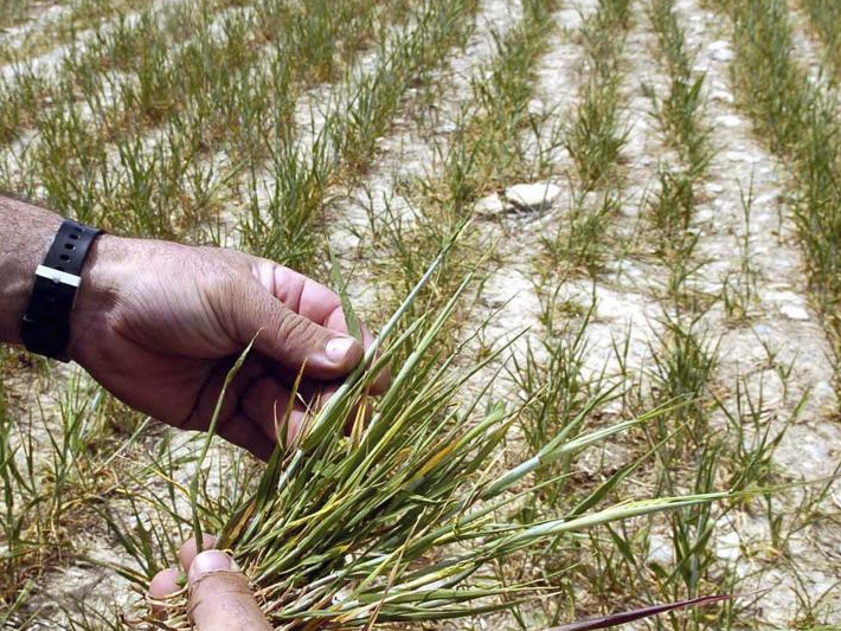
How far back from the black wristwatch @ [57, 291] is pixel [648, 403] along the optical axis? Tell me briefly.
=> Close to 19.5 cm.
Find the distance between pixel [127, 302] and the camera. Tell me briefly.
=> Close to 62.5 cm.
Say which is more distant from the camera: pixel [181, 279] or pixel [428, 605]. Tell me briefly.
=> Pixel [181, 279] is further away.
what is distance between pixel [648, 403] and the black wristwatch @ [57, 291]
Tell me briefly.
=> I get 39.5 cm.
